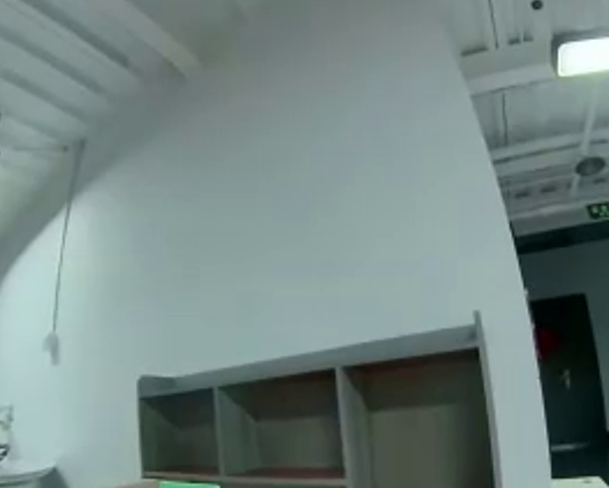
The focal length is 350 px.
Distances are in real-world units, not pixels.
1. Let me check the distance from point [573, 227] to point [84, 248].
I get 3.60 meters.
2. Let me check the distance from point [207, 70] to point [260, 283].
I get 1.07 meters.
3. Let me check the distance from point [140, 237] to point [390, 276].
I get 0.98 meters.
4. How far away does point [207, 70] sit from the point where this was shot?
I'd estimate 1.51 meters.
